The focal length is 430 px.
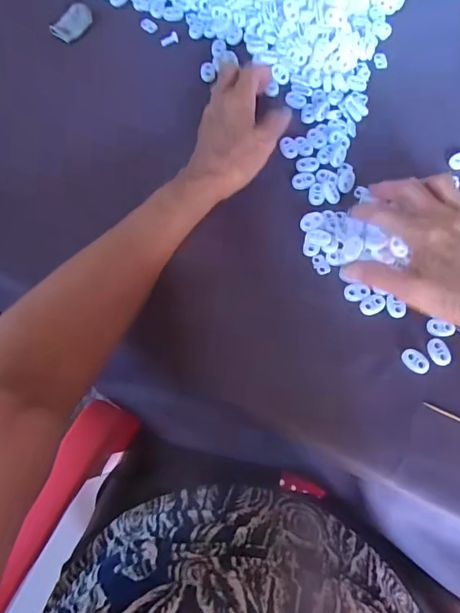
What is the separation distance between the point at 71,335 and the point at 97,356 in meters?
0.028

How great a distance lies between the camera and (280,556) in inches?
11.48

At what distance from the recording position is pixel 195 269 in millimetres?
397

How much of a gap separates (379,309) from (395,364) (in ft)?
0.158

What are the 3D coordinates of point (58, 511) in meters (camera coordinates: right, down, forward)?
(-0.139, 0.166, 0.345)

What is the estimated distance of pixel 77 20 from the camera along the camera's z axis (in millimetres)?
482

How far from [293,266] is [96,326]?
0.607ft

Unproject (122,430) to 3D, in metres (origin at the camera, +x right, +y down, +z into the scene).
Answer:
(-0.106, 0.122, 0.417)

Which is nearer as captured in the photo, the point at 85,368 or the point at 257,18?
the point at 85,368

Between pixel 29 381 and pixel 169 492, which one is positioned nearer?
pixel 29 381

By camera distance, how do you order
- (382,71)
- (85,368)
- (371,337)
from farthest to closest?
(382,71), (371,337), (85,368)

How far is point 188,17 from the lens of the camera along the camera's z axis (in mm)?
481

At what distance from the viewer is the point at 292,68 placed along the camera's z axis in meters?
0.445

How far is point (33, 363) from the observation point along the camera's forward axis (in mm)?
252

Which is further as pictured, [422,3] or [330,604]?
[422,3]

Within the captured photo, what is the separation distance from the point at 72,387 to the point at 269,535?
177 millimetres

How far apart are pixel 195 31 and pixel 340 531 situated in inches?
20.56

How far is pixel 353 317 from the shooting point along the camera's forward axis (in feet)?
1.194

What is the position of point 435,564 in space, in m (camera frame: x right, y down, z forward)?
(0.180, 0.226, 0.369)

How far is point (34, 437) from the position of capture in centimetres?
25.1

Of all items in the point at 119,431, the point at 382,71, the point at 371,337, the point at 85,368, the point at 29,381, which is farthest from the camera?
the point at 382,71

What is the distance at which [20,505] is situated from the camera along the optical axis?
23.5 centimetres

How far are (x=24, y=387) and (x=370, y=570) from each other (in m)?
0.282
